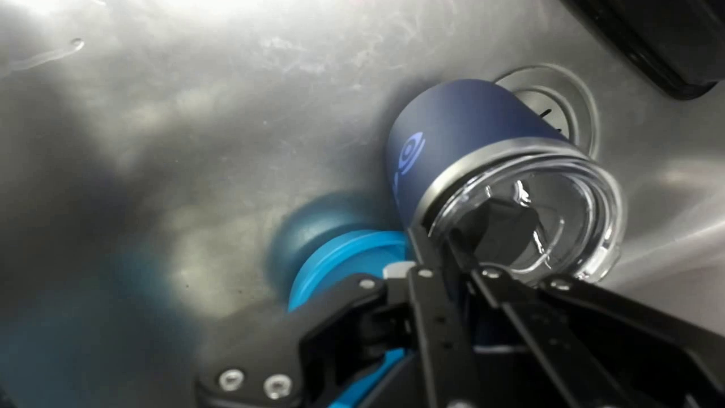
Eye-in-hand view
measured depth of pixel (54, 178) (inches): 8.3
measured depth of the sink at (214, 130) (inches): 9.0
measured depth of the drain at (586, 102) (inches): 11.3
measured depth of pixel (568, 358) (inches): 3.3
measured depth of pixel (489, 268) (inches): 5.2
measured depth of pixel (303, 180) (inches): 9.9
